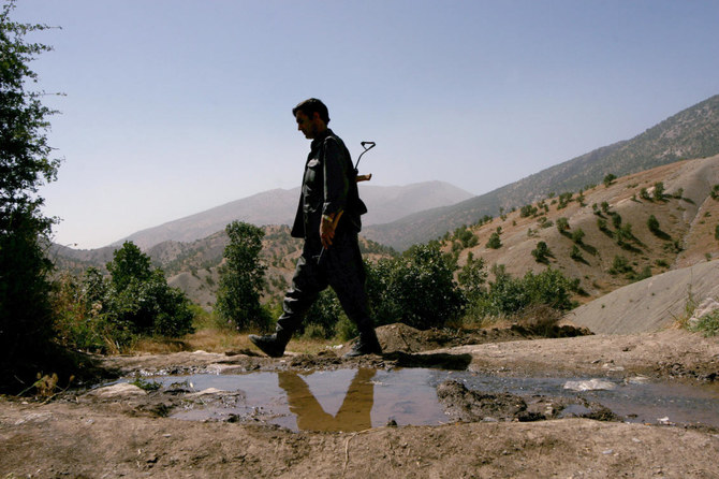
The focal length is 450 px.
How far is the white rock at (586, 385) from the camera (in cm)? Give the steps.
Edges: (563, 386), (616, 384)
Physical size ≈ 37.9 cm
Size in pixels = √((616 - 563)² + (386 - 384)²) = 53 px
Distance from the camera = focal length × physical size / size in pixels = 450 × 37.9 / 53 = 321.8 cm
